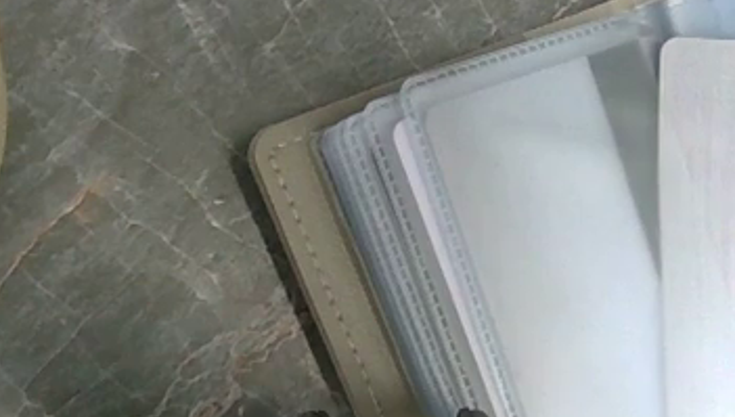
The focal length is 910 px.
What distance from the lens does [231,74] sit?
0.516ft

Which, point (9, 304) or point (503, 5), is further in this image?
point (503, 5)

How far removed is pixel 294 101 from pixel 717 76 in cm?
7.7

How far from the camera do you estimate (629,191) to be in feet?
0.529

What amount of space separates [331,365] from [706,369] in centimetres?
6.9

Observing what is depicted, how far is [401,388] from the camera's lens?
0.154 meters

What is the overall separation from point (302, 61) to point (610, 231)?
6.2cm

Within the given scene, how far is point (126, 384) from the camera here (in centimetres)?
14.7

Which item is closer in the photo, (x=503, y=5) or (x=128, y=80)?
(x=128, y=80)

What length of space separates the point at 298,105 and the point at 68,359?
57mm

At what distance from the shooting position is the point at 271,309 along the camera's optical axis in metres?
0.155

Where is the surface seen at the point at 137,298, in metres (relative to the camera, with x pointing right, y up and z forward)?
(-0.038, -0.015, 0.149)

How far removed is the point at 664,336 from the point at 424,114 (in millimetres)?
60

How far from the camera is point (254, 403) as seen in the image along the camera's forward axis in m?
0.153

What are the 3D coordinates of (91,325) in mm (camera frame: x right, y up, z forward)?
(-44, -19, 146)

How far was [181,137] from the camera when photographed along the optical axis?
0.154m

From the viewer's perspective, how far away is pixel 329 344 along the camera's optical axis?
0.153 metres

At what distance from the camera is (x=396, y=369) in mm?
154

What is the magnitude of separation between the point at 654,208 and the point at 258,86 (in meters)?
0.073

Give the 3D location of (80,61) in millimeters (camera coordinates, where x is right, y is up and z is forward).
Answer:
(-46, 23, 150)

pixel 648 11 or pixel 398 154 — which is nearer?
pixel 398 154
